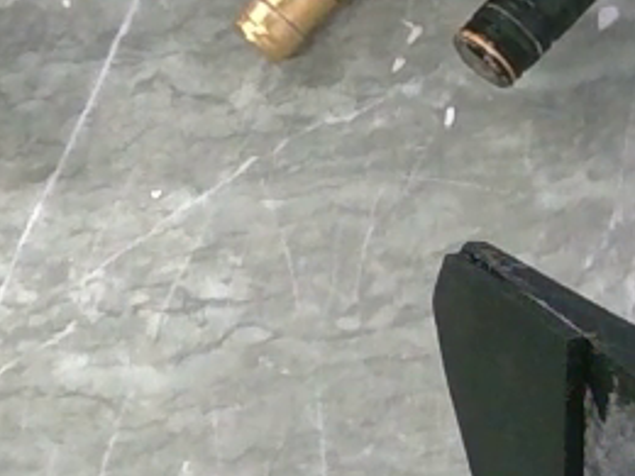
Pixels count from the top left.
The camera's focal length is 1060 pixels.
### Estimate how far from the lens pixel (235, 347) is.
~0.441 m

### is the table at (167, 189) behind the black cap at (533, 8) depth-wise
Yes

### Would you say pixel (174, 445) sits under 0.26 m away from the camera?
No

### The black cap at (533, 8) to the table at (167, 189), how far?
~0.171 m

